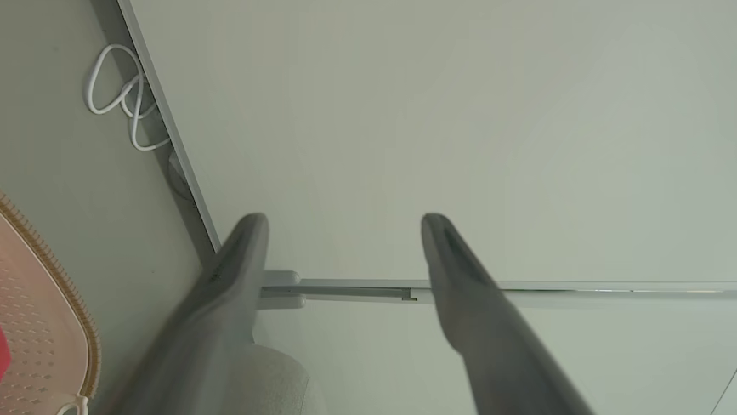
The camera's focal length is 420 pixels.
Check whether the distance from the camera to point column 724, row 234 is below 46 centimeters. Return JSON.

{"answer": false}

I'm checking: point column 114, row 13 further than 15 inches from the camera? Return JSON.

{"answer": true}

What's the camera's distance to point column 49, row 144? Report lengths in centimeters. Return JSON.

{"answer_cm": 57.0}

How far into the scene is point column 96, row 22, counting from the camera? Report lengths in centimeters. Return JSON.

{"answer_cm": 65.3}

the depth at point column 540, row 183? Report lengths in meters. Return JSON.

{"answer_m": 0.746}

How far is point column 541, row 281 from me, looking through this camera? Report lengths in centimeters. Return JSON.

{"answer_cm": 88.6}

